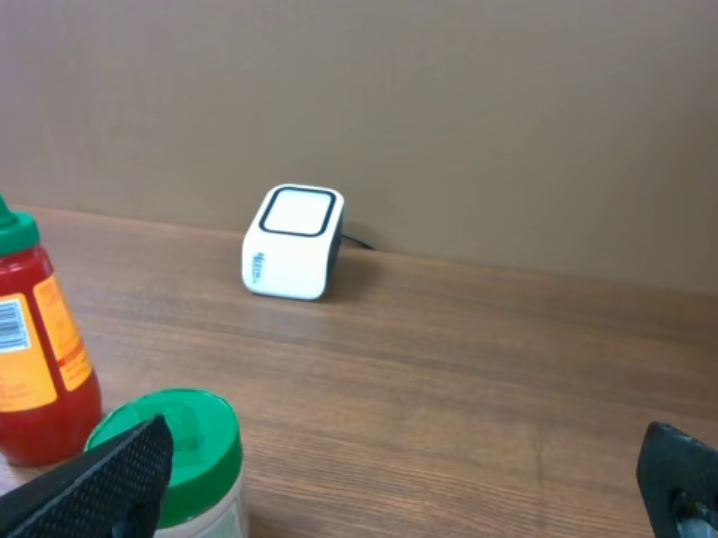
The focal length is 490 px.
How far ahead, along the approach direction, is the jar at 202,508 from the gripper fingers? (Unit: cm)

Approx. 7.0 centimetres

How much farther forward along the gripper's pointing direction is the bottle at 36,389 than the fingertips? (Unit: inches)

Approx. 5.7 inches

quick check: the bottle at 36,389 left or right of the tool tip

Left

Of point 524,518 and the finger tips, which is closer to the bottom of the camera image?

Point 524,518

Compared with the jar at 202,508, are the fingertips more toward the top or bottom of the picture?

Top

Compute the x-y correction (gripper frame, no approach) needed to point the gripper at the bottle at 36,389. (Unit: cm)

Left 21.0 centimetres; down 10.5 centimetres

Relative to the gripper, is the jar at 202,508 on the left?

Yes

